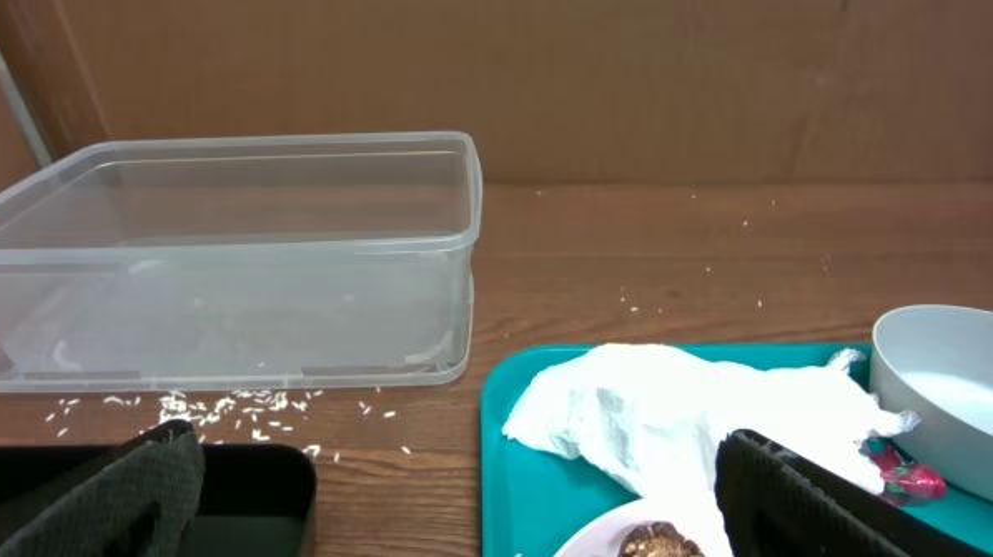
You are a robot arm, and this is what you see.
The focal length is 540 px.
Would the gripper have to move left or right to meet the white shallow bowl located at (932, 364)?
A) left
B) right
B)
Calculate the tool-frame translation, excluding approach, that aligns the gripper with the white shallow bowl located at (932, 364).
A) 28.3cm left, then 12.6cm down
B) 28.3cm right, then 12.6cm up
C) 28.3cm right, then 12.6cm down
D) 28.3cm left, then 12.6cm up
C)
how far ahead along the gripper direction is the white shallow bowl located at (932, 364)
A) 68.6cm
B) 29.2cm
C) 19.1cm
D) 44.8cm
C)
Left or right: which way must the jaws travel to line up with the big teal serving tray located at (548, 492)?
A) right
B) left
A)
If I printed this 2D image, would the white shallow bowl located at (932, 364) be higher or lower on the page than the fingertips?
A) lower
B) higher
B)
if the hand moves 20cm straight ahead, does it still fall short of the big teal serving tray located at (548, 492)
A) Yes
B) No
B)
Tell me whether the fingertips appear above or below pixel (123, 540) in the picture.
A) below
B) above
B)
